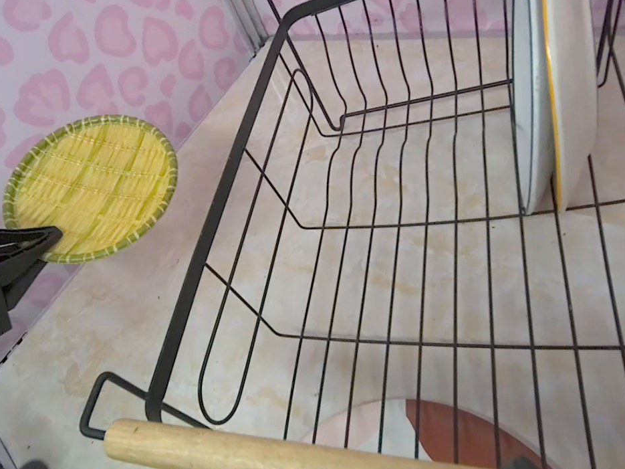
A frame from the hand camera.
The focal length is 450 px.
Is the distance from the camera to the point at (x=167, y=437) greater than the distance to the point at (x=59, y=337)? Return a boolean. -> false
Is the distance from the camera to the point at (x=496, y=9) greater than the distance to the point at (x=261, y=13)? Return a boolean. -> false
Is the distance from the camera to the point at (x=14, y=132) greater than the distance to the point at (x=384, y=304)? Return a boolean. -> true
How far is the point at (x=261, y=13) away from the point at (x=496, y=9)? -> 43.1 cm
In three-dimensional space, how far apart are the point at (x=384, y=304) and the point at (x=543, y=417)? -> 14.8 cm
